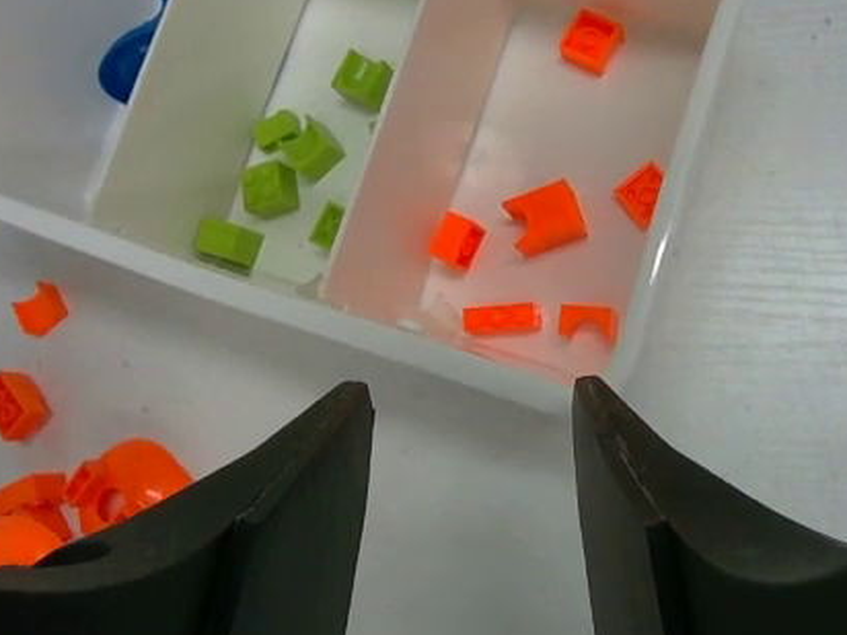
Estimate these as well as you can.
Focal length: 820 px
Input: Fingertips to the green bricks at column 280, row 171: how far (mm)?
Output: The fingertips are 172mm from the green bricks at column 280, row 171.
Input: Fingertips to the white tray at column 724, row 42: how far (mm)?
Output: The fingertips are 93mm from the white tray at column 724, row 42.
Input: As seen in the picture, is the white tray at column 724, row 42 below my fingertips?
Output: No.
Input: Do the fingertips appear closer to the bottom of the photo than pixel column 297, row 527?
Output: No.
